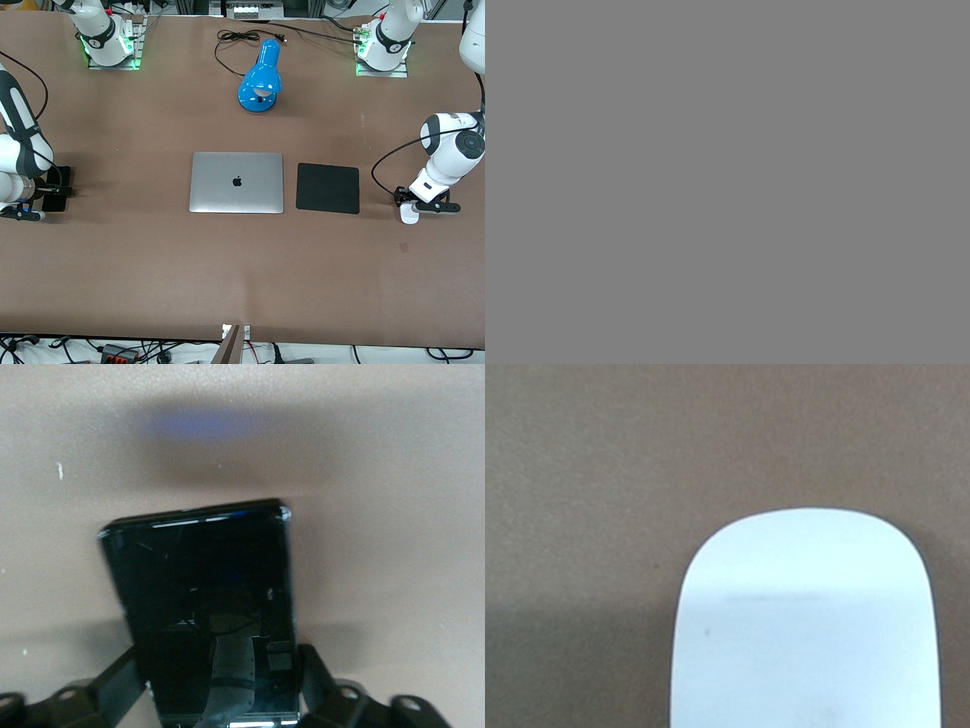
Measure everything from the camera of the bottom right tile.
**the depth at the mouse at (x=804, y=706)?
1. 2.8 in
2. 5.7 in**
2.

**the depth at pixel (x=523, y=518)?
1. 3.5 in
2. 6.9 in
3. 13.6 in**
2.

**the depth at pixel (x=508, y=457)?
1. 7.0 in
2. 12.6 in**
1.

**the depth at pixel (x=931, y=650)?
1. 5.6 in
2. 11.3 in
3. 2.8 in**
1.

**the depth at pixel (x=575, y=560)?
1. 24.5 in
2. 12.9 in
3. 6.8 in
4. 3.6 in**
3.

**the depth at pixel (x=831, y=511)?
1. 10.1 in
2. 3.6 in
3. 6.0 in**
3.

